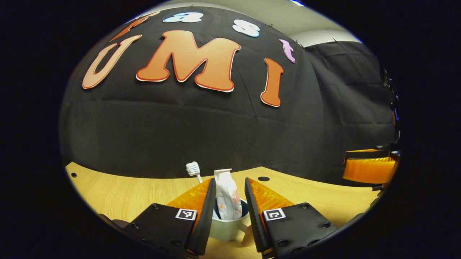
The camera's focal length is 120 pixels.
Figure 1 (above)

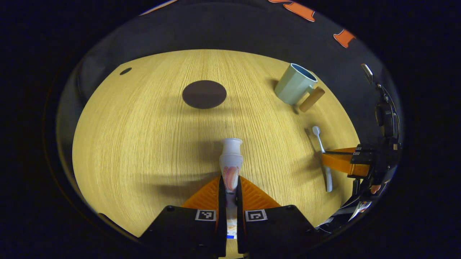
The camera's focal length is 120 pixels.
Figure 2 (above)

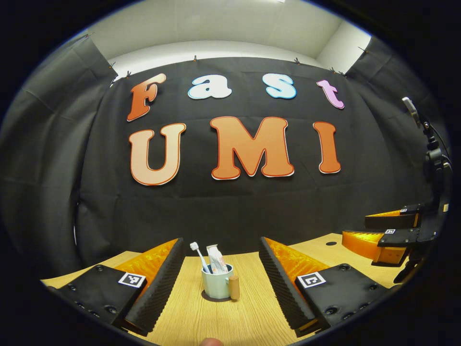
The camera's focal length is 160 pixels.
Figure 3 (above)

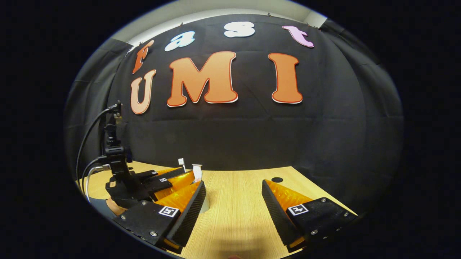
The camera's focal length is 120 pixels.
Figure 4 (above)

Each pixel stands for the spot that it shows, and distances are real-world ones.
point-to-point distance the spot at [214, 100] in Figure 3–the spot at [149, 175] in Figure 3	525mm
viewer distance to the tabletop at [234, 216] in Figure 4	243mm
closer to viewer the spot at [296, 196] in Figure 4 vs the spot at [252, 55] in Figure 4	The spot at [296, 196] in Figure 4
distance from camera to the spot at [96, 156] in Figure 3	591mm
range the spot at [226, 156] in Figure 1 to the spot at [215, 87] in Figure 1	324mm
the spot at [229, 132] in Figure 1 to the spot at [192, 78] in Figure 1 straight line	288mm
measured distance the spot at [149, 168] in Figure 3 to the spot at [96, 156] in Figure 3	365mm
